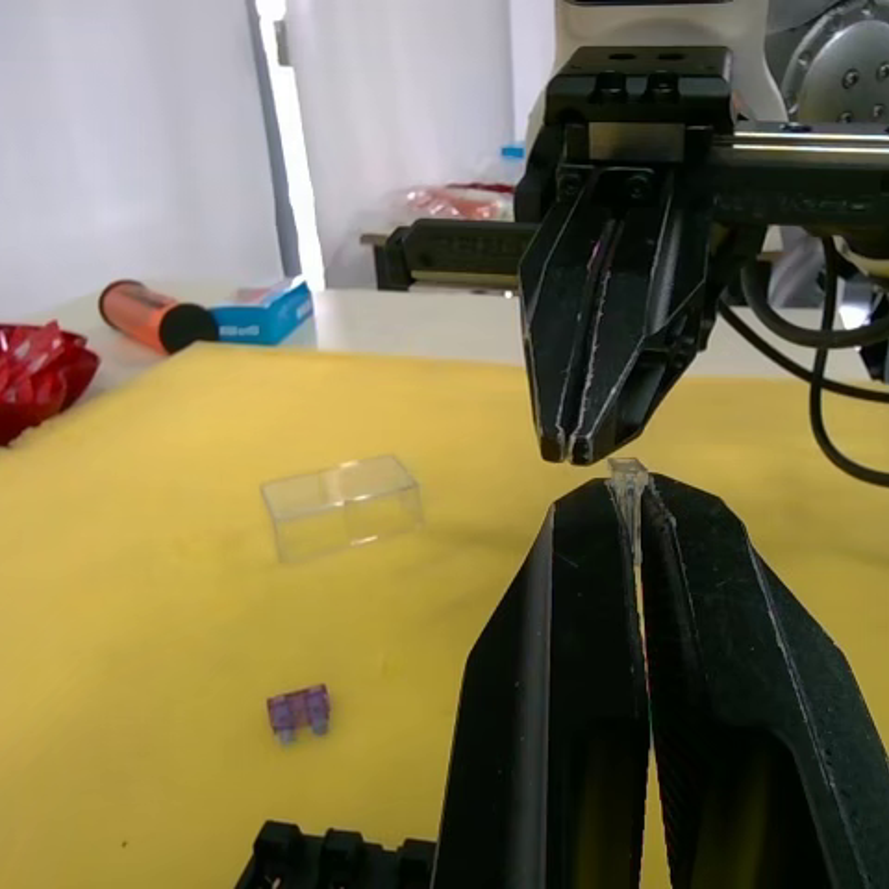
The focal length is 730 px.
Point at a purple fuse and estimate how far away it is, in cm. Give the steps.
Position in the image: (299, 708)
Opposite edges: (269, 721), (331, 708)
Apparent span = √((331 - 269)² + (721 - 708)²) = 63 px
True span ≈ 1.9 cm
Depth = focal length × true span / apparent span = 730 × 1.9 / 63 = 22.0 cm
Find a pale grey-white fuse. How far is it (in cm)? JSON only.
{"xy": [628, 478], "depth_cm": 9.5}
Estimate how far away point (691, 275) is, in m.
0.14
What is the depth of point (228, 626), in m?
0.28
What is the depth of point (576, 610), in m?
0.07
